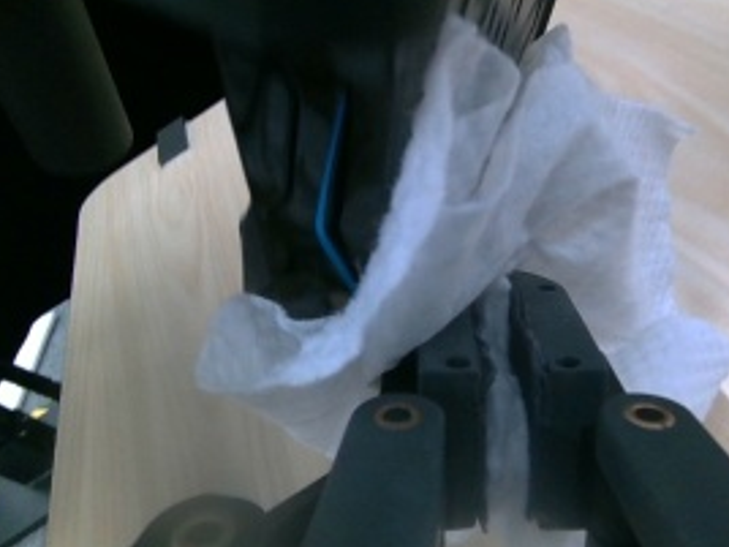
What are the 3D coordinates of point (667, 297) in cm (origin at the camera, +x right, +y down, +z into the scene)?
(7.0, 0.6, 12.8)

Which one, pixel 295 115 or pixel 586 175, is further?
pixel 586 175

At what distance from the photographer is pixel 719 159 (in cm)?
16.9

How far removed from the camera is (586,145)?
0.365ft

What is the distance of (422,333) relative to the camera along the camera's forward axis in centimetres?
8.7

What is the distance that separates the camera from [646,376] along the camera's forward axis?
10.7 centimetres

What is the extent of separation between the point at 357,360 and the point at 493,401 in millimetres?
21

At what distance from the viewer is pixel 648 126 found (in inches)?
4.99

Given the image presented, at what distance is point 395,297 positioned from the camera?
8.3 cm

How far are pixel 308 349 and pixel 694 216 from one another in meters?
0.13

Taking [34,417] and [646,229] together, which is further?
[34,417]

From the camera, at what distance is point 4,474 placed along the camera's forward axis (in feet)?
4.34

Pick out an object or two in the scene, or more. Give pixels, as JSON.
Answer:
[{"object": "crumpled white wipe", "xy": [512, 191]}]

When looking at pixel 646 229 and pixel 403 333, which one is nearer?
pixel 403 333

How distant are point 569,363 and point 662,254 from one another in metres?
0.07

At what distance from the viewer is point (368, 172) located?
7.7cm

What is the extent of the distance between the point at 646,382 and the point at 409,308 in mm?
54

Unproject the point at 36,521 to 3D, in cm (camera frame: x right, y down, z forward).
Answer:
(-68.9, 52.7, 132.7)
